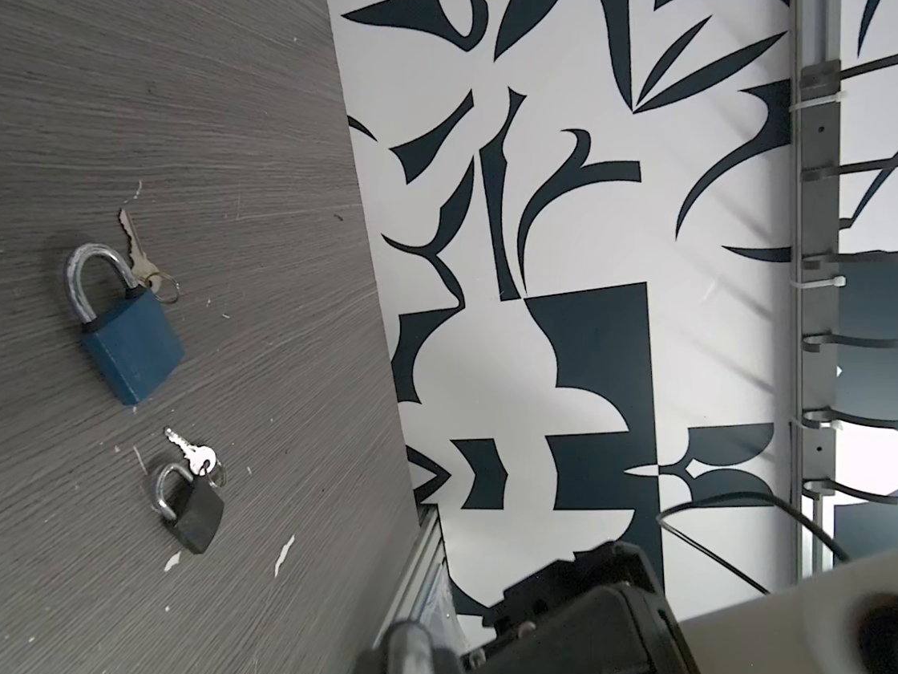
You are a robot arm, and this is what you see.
Q1. The black padlock at (187, 505): how wide?
A1. 3.2 centimetres

Q2. dist the black padlock at (187, 505) to the key at (198, 455)?
A2. 3.1 centimetres

Q3. How long is the black padlock at (187, 505) at its longest point?
A3. 4.7 centimetres

Q4. What's the distance to the key at (198, 455) from the camera position?
A4. 31.5 centimetres

